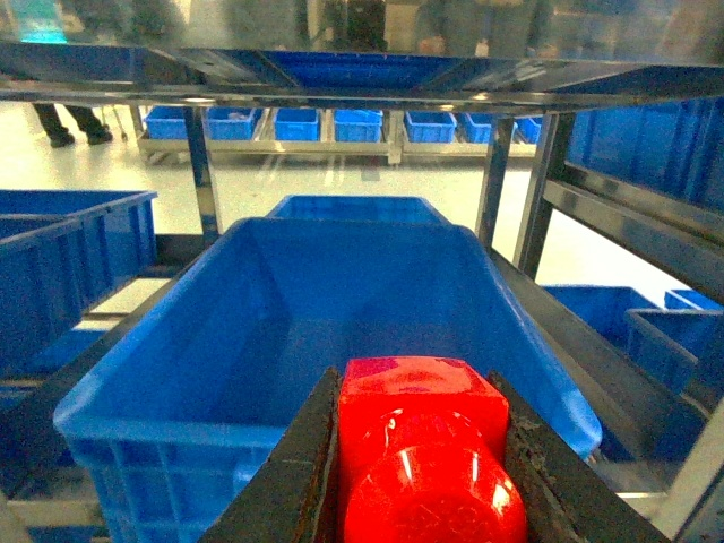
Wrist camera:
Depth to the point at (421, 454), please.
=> 2.6 in
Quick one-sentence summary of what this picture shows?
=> A gripper with red tips is in front of a large blue plastic bin on a metal rack, with more blue bins around it and a person's legs in the background.
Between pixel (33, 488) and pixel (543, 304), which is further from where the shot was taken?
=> pixel (543, 304)
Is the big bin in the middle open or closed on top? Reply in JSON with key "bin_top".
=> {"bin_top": "open"}
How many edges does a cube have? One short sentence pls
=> A cube has 12 edges.
